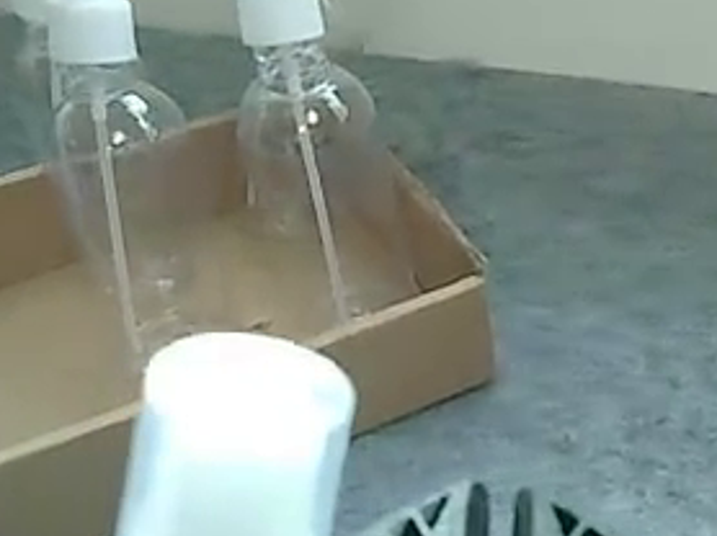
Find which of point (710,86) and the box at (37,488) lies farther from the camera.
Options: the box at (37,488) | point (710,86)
point (710,86)
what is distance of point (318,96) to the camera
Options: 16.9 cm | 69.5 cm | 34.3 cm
34.3 cm
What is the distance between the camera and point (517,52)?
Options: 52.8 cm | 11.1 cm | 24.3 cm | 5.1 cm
52.8 cm
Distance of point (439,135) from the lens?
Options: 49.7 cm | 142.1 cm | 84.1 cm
49.7 cm
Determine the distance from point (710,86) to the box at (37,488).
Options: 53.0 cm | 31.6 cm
31.6 cm
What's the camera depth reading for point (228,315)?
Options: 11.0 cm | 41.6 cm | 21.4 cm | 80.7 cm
41.6 cm
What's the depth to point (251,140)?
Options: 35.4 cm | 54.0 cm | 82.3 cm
35.4 cm
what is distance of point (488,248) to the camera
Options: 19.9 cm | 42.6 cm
42.6 cm
